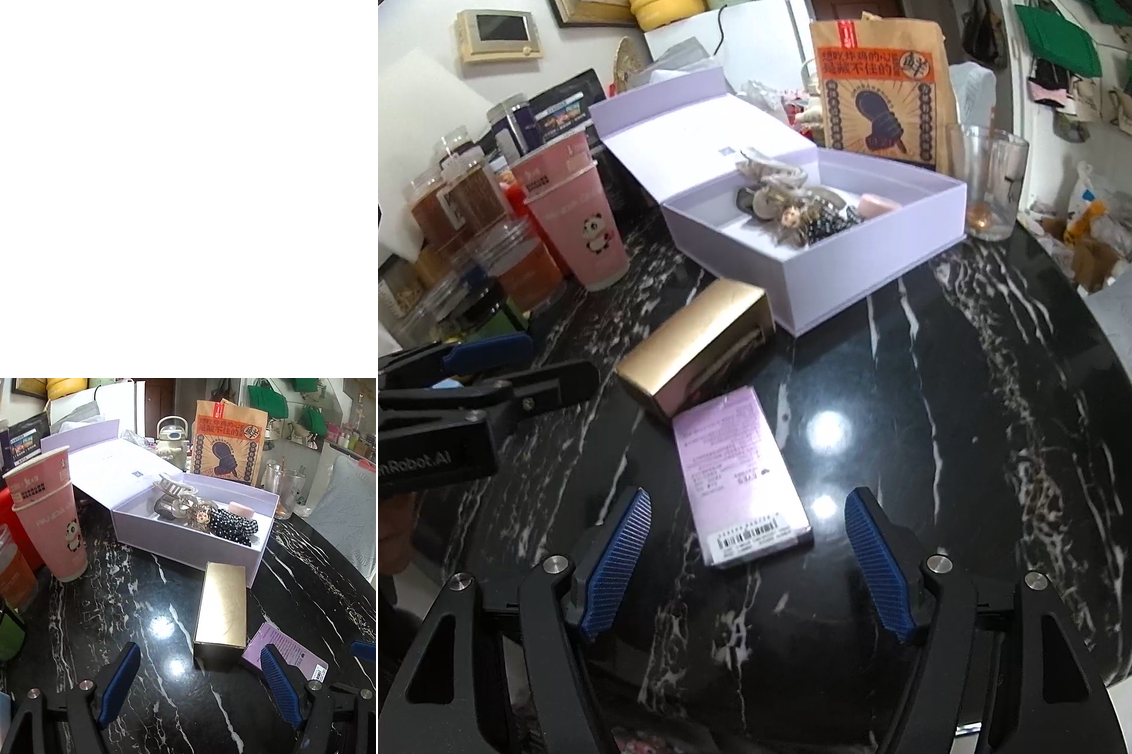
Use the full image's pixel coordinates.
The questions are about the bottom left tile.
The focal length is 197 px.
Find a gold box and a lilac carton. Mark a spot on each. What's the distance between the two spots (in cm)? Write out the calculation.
Gold box: at (222, 610), depth ≈ 17.5 cm
Lilac carton: at (291, 655), depth ≈ 17.5 cm
Difference in the image plane ≈ 8.5 cm
Depth difference = 17.5 - 17.5 = 0.0 cm
Total distance = √(difference in the image plane² + depth difference²) = √(8.5² + 0.0²) = 8.5 cm
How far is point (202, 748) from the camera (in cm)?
13.1
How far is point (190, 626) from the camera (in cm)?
21.0
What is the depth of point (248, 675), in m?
0.177
